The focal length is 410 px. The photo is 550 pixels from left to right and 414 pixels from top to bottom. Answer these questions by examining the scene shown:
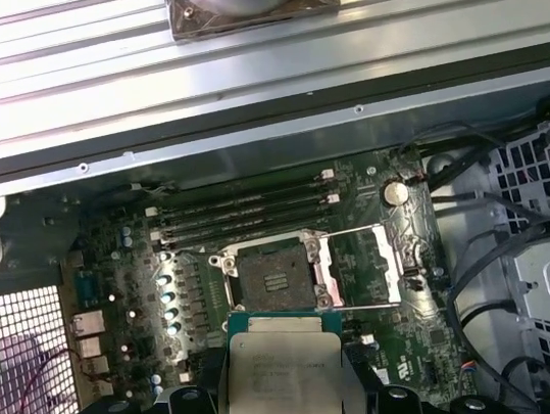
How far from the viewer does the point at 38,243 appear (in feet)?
0.815

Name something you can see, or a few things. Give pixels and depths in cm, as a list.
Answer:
- cover (366,267): 34.1 cm
- bare socket (278,277): 33.6 cm

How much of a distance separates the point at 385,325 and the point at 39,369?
0.847 feet

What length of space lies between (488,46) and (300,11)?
175 millimetres

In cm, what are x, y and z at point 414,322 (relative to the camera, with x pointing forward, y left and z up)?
(33.8, -11.6, -9.6)

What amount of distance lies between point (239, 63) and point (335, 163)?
132 millimetres

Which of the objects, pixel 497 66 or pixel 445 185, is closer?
pixel 497 66

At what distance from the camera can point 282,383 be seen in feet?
0.499

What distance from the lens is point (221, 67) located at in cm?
37.8

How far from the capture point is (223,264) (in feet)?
1.103

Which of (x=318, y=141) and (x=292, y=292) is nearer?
(x=318, y=141)

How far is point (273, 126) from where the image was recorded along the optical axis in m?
0.199

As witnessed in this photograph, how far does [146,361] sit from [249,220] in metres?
0.145

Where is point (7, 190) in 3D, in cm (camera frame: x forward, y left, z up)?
(19.4, 13.2, 0.8)

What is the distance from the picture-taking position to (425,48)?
37.8cm

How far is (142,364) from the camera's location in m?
0.329

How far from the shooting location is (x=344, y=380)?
148 millimetres

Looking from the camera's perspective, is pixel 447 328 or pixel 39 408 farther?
pixel 447 328
